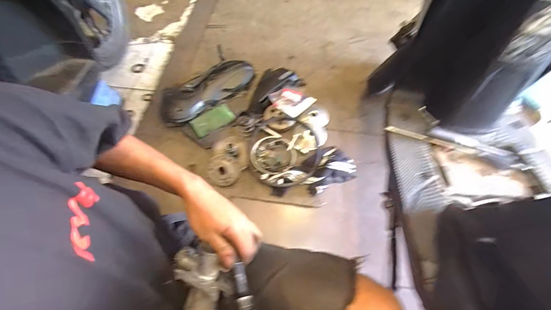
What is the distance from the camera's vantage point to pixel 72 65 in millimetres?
851

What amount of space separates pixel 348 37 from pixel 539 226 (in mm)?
1179

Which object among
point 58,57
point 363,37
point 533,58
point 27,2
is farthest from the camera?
point 363,37

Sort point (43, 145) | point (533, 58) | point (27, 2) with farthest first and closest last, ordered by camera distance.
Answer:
point (27, 2) → point (533, 58) → point (43, 145)

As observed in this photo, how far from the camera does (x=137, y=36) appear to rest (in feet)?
4.344

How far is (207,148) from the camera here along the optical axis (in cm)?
97.4

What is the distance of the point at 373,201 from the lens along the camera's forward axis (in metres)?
0.864

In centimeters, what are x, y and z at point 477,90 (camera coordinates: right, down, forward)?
(46.5, -14.9, 57.8)

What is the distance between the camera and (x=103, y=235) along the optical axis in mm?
263

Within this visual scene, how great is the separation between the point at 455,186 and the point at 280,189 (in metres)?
0.507

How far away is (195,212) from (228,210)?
4.9cm

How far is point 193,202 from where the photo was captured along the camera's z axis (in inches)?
14.86

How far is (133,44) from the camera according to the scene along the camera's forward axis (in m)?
1.296

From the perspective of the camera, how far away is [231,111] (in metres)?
1.033

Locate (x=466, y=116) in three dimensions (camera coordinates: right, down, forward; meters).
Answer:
(0.476, -0.095, 0.626)

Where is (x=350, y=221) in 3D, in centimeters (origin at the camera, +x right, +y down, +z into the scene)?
(25.5, 22.8, 85.8)

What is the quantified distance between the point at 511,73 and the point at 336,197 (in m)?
0.556

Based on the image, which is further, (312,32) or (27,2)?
(312,32)

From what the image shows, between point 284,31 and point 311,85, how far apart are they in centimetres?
36.7

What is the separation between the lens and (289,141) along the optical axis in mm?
951

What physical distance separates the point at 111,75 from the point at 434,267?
1.405 metres

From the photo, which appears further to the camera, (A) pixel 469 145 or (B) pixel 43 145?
(A) pixel 469 145

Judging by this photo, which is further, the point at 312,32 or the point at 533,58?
the point at 312,32
